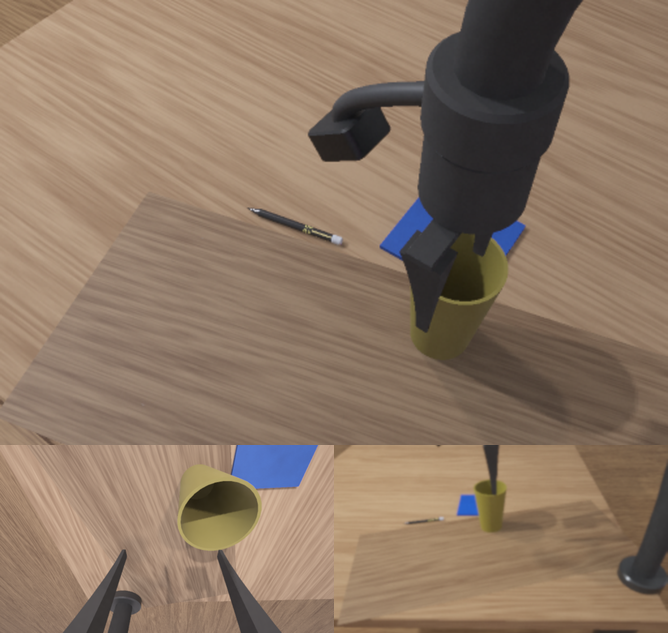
[INFO] farther from viewpoint the cup at x=216, y=508 vs the surface at x=21, y=566: surface at x=21, y=566
[INFO] the tile at x=272, y=464/the surface at x=43, y=620 farther from lens: surface at x=43, y=620
[INFO] the surface at x=55, y=563 range from camera (inches): 46
[INFO] the surface at x=25, y=501 camera distance (inches): 34
[INFO] depth at the surface at x=223, y=620 (inches): 69
